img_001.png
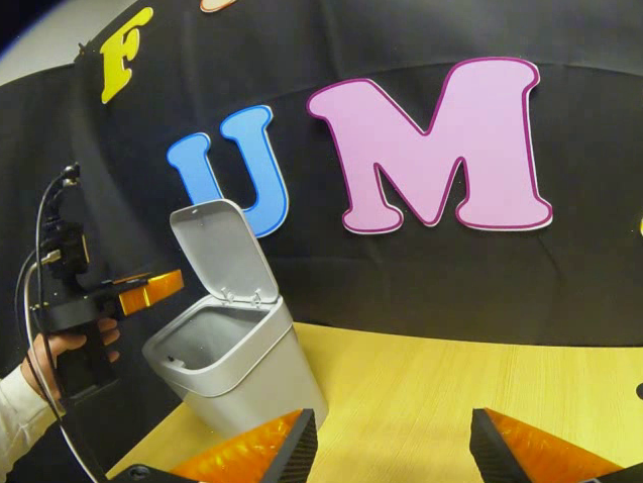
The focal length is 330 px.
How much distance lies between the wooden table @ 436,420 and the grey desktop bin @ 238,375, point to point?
0.36 m.
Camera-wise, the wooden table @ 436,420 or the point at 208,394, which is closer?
The point at 208,394.
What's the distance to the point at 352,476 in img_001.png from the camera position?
0.40 m.
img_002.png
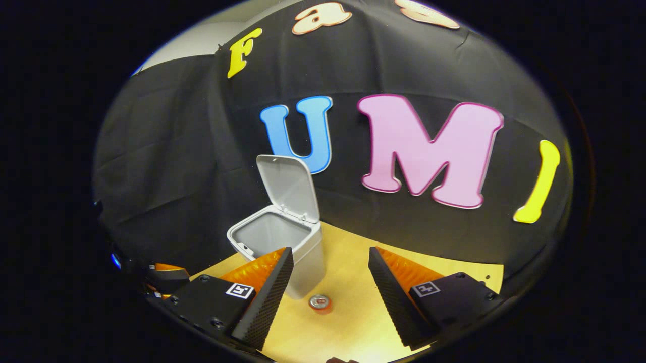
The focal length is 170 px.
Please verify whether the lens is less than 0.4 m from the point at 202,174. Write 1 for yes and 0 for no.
0
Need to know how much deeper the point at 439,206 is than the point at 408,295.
0.31 m.
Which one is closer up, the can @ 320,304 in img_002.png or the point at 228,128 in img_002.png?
The can @ 320,304 in img_002.png.
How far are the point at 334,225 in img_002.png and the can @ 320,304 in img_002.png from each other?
0.44 m.
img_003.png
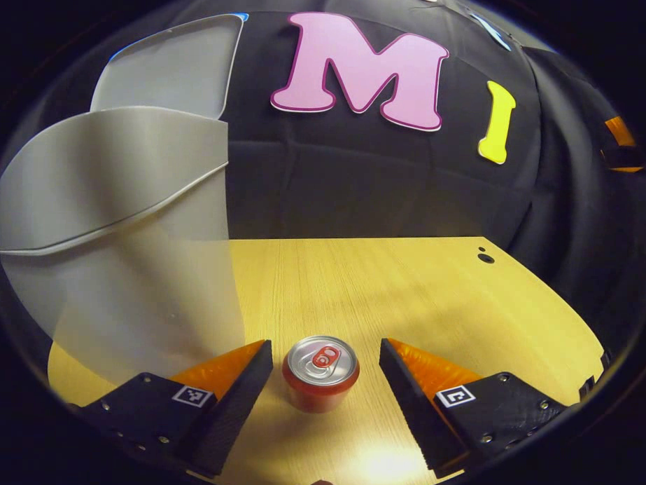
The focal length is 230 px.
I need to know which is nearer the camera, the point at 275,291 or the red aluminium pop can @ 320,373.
The red aluminium pop can @ 320,373.
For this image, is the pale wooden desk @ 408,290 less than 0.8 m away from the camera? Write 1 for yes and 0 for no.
1
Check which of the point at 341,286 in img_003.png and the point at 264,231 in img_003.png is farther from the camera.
The point at 264,231 in img_003.png.
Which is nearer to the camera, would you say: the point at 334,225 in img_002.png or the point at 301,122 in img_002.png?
The point at 301,122 in img_002.png.
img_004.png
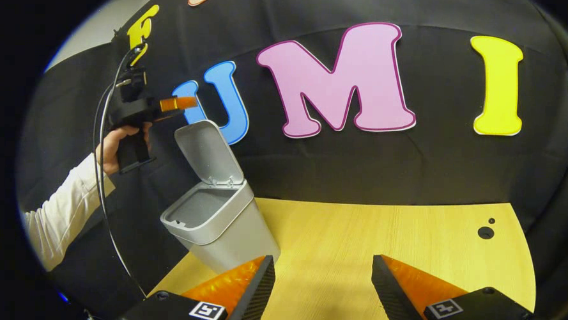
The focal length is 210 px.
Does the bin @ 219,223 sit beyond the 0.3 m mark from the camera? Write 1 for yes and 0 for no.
1
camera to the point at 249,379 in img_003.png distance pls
0.10 m.
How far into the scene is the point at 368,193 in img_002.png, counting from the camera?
0.52 m.
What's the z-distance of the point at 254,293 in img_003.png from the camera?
0.37 m.
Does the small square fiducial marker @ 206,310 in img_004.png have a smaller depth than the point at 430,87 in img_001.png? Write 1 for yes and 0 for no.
1
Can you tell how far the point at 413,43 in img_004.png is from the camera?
0.31 m.
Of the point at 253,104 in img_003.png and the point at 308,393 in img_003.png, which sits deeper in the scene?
The point at 253,104 in img_003.png.
